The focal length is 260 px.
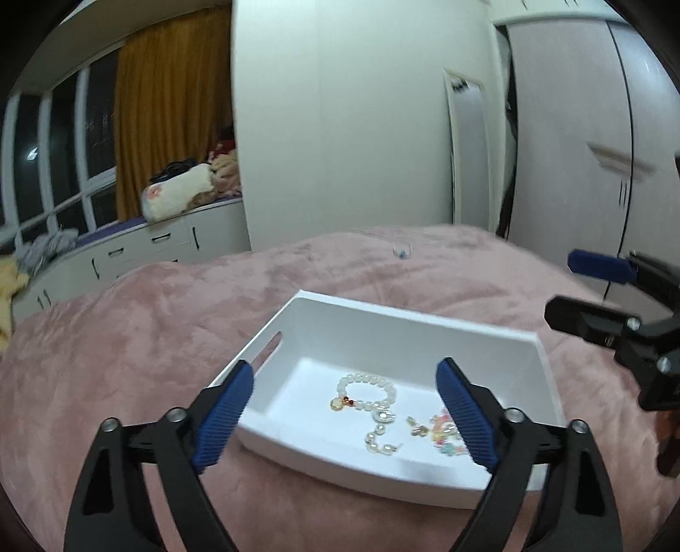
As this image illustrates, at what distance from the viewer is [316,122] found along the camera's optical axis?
0.989m

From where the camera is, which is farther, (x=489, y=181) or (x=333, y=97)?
(x=489, y=181)

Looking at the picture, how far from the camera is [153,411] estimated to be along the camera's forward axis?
230 mm

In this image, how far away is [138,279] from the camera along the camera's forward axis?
0.447m

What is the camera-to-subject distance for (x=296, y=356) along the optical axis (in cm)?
33.0

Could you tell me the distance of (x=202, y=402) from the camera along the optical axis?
0.077 metres

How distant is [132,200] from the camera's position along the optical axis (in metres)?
1.394

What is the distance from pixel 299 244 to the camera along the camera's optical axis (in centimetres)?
70.8

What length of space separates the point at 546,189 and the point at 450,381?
185.8 cm

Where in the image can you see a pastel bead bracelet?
(444, 433)

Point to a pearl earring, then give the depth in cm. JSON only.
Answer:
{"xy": [372, 439], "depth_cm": 24.4}

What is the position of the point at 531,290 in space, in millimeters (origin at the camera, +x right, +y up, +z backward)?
(400, 6, -447)

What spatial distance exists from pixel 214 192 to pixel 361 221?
32.83 inches

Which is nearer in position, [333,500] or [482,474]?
[482,474]

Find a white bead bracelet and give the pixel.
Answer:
(366, 391)

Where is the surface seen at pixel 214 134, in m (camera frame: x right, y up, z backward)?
(-0.882, 1.094, -1.405)

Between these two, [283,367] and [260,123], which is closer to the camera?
[283,367]

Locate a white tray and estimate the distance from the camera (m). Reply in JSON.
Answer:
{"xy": [374, 316], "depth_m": 0.280}

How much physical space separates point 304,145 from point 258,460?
1.161m

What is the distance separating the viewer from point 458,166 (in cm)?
135.2

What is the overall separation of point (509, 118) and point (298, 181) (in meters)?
1.629
